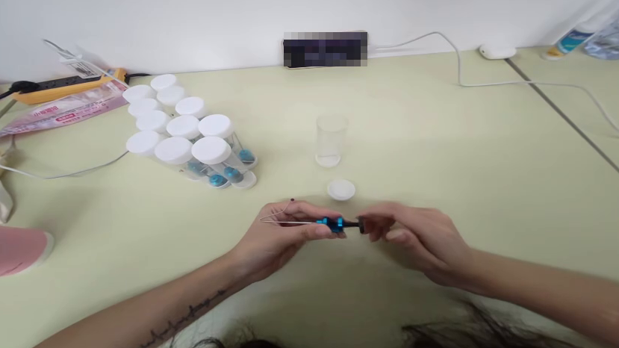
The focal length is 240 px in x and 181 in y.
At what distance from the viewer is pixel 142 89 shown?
0.813ft

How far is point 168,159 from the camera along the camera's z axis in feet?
0.688

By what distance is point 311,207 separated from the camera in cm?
26.0

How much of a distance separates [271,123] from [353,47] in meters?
0.248

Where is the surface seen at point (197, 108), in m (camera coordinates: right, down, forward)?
(-0.124, -0.096, 0.238)

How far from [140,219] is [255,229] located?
0.584ft

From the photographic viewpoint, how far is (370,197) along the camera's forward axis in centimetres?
32.7

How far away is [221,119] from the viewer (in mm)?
227

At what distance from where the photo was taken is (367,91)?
15.62 inches

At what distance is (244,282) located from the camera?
26.5cm

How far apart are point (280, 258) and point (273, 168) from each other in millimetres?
150

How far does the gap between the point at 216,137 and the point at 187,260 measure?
21.8 centimetres

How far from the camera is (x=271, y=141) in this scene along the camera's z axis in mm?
365

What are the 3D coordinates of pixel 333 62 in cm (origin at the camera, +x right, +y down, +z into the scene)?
(4.4, -27.4, 39.8)

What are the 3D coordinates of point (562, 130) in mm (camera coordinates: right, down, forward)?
(363, -87, 362)

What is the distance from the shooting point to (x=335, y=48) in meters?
0.391
